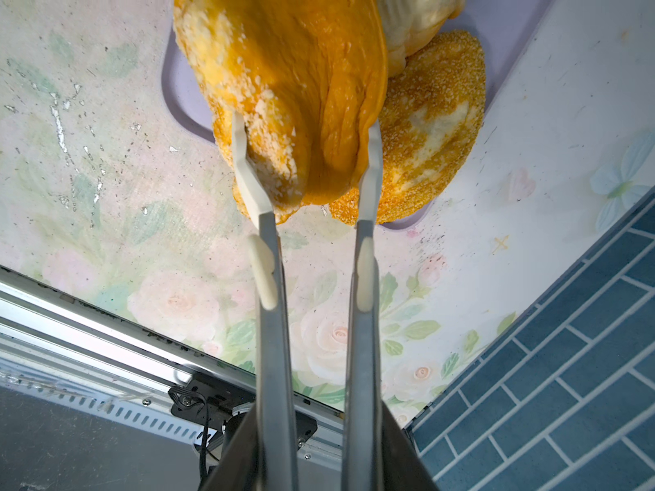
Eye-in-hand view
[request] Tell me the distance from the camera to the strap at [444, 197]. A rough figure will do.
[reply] not in view
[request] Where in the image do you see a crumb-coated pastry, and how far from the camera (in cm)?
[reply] [298, 85], 13cm
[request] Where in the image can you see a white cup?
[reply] not in view
